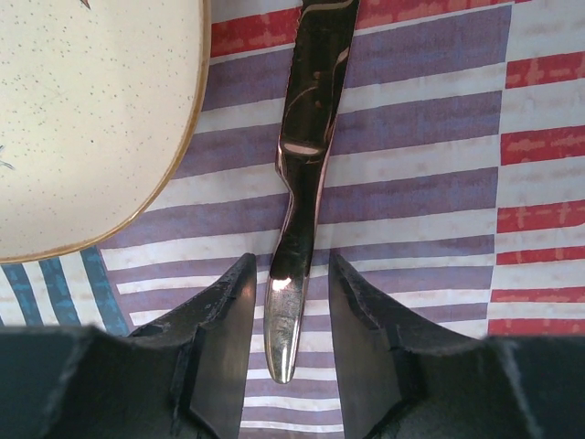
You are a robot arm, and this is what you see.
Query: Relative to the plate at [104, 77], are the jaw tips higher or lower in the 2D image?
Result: Lower
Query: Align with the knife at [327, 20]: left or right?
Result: right
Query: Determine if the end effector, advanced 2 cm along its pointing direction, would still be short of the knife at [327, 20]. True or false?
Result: True
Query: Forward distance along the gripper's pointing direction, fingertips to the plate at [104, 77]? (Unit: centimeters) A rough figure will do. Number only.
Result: 4
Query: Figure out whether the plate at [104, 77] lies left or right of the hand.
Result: left
